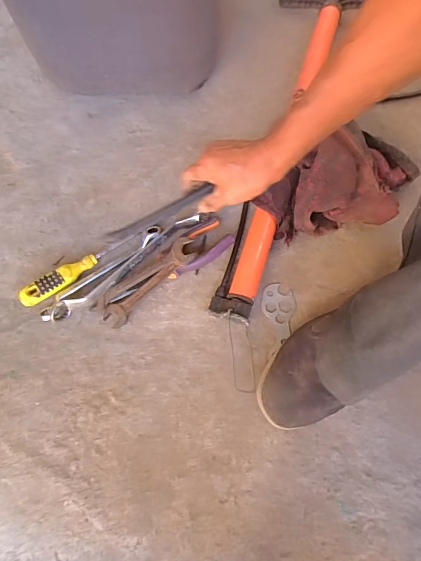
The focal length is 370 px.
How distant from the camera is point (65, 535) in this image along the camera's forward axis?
1.337 ft

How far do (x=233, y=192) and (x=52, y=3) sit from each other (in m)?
0.311

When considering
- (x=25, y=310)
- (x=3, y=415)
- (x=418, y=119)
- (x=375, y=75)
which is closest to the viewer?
(x=375, y=75)

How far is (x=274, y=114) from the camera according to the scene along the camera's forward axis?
0.603m

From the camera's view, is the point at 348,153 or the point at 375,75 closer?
the point at 375,75

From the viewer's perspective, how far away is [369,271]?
50.8 centimetres

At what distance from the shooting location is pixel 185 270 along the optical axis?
0.504m

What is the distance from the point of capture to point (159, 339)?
48.6 centimetres

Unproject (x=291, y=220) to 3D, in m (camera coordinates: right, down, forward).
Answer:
(0.112, -0.083, 0.518)

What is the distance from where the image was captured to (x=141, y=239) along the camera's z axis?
519mm

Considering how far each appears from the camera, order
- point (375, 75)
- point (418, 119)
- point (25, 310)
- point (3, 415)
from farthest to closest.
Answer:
point (418, 119) > point (25, 310) > point (3, 415) > point (375, 75)

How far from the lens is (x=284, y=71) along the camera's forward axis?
638mm

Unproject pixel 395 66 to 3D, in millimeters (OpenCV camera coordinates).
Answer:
(161, -186, 325)

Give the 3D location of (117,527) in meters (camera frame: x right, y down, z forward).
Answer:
(-0.103, 0.272, 0.411)

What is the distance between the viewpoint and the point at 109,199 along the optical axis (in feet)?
1.811

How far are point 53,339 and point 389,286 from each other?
0.408m

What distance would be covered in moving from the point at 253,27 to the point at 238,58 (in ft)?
0.259

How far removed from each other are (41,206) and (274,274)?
34.8 centimetres

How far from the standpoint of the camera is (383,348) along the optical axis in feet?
0.786

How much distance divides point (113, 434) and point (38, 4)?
517 millimetres

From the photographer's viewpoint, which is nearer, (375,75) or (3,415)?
(375,75)

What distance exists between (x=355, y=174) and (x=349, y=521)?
0.419 meters

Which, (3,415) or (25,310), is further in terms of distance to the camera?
(25,310)
